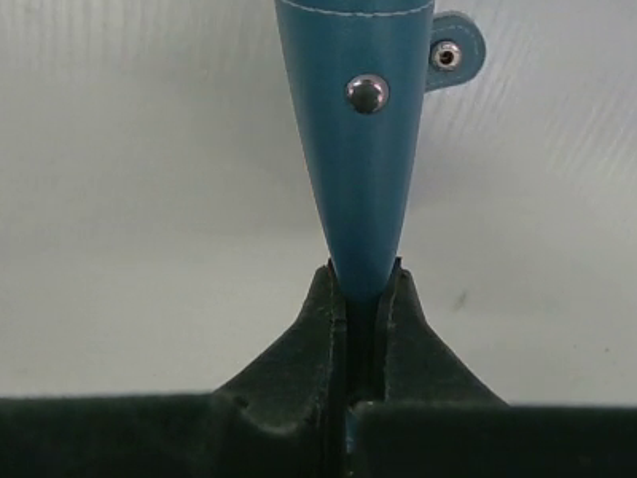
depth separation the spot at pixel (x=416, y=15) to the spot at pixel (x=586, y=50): 9.1 centimeters.
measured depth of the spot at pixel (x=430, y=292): 25.0 centimeters.
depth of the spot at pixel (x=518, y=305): 25.7 centimeters.
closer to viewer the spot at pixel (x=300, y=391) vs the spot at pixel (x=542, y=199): The spot at pixel (x=300, y=391).
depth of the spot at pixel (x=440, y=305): 25.4 centimeters.
